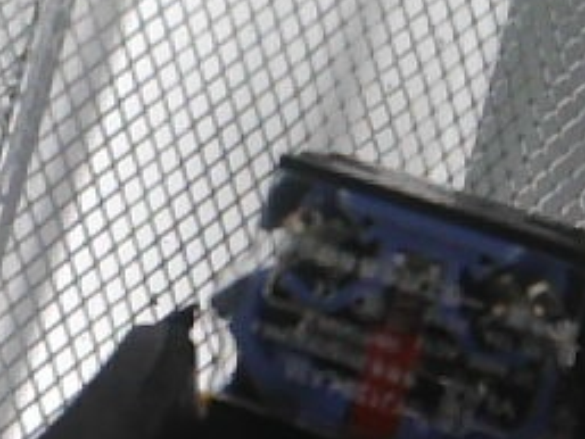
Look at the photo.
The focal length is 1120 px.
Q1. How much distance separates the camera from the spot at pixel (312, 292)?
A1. 10.6 cm.

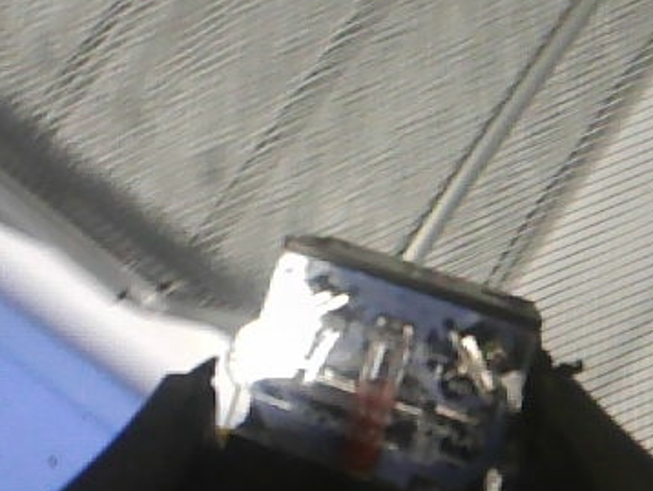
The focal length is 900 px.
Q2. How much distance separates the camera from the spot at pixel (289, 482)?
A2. 10.3 cm.

